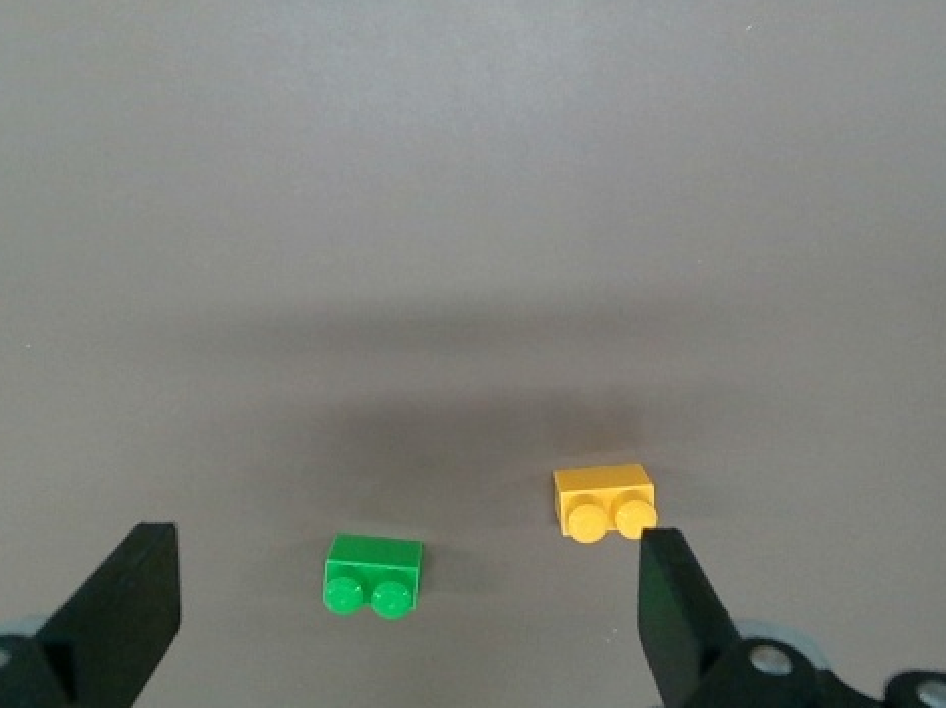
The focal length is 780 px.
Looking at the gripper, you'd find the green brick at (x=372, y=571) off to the left in this shot.
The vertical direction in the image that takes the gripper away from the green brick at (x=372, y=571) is up.
